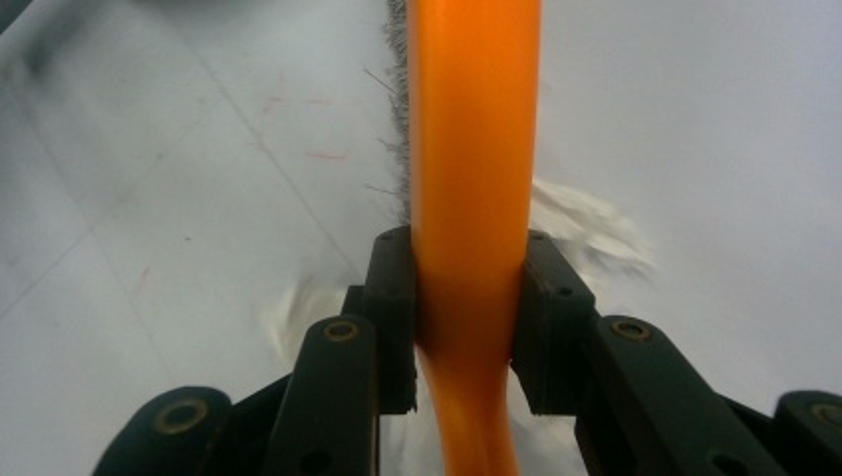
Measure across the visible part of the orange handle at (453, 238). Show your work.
Actual size: about 2.2 cm
Endpoints: (414, 238), (525, 238)
Size in the image = 525 - 414 = 111 px
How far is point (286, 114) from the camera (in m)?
0.179
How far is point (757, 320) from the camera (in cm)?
12.7
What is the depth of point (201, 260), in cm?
18.2
